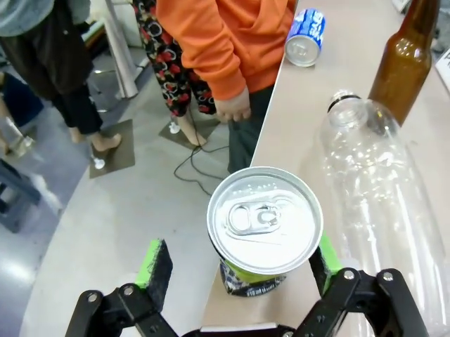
Input: Let's figure out how wide the silver can seen at <265, 218> is.
A. 0.04 metres B. 0.05 metres
Output: B.
Input: Depth to the silver can seen at <265, 218>, please.
A. 0.11 metres B. 0.05 metres C. 0.23 metres
Output: A.
